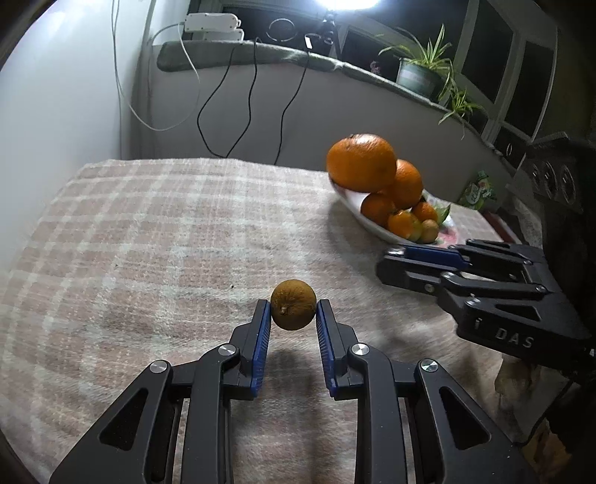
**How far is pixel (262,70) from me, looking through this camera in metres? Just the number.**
0.397

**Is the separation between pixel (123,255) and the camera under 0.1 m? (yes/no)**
no

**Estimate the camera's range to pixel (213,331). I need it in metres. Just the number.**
0.128

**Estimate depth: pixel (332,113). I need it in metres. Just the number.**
0.509

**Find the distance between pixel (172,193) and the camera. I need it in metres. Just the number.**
0.214

